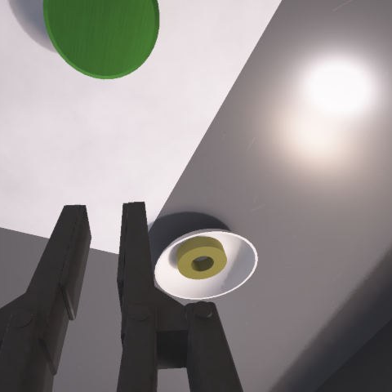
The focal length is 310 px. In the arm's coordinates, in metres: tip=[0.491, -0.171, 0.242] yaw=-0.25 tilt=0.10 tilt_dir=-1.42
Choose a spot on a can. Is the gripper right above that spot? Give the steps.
Can: pixel (102, 34)
Where the gripper would land: (115, 74)
Offset right in the image ≈ -0.004 m
Offset up in the image ≈ 0.039 m
Image right, in the arm's axes = (cos(yaw), sin(yaw)) = (cos(-0.25), sin(-0.25)) = (0.969, -0.247)
Image up, in the arm's axes = (-sin(yaw), cos(yaw)) = (0.247, 0.969)
Move = offset right × image right + offset up × image up = -0.004 × (0.969, -0.247) + 0.039 × (0.247, 0.969) = (0.006, 0.039) m
Target = tip + move = (0.491, -0.171) + (0.006, 0.039) = (0.497, -0.132) m
Length of the move = √(0.006² + 0.039²) = 0.039 m
Lined up (within 0.02 m)? 0.039 ≥ 0.02, so no
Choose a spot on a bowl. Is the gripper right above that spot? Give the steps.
Bowl: pixel (216, 284)
Where the gripper would land: (115, 74)
Offset right in the image ≈ 0.120 m
Offset up in the image ≈ -0.303 m
Image right, in the arm's axes = (cos(yaw), sin(yaw)) = (cos(-0.25), sin(-0.25)) = (0.969, -0.247)
Image up, in the arm's axes = (-sin(yaw), cos(yaw)) = (0.247, 0.969)
Move = offset right × image right + offset up × image up = 0.120 × (0.969, -0.247) + (-0.303) × (0.247, 0.969) = (0.041, -0.323) m
Target = tip + move = (0.491, -0.171) + (0.041, -0.323) = (0.532, -0.494) m
Length of the move = √(0.041² + (-0.323)²) = 0.326 m
Lined up (within 0.02 m)? 0.326 ≥ 0.02, so no
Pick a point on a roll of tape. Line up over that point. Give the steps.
Roll of tape: pixel (203, 265)
Where the gripper would land: (115, 74)
Offset right in the image ≈ 0.099 m
Offset up in the image ≈ -0.265 m
Image right, in the arm's axes = (cos(yaw), sin(yaw)) = (cos(-0.25), sin(-0.25)) = (0.969, -0.247)
Image up, in the arm's axes = (-sin(yaw), cos(yaw)) = (0.247, 0.969)
Move = offset right × image right + offset up × image up = 0.099 × (0.969, -0.247) + (-0.265) × (0.247, 0.969) = (0.030, -0.281) m
Target = tip + move = (0.491, -0.171) + (0.030, -0.281) = (0.521, -0.452) m
Length of the move = √(0.030² + (-0.281)²) = 0.283 m
Lined up to begin with (within 0.02 m)? 0.283 ≥ 0.02, so no
